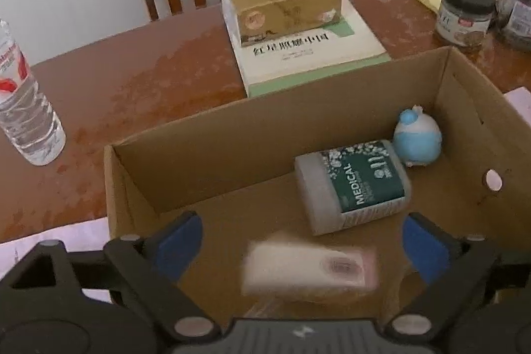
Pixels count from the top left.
| the green-labelled medical pack seen at (354, 186) physical width (millimeters) | 88 |
| camera-to-cardboard box seen at (258, 124) distance (millimeters) | 278 |
| the little blue-and-white toy seen at (417, 138) width, estimated (millimeters) | 45 |
| camera proximity the green-labelled medical pack seen at (354, 186) vs the tissue box seen at (285, 7) | green-labelled medical pack |
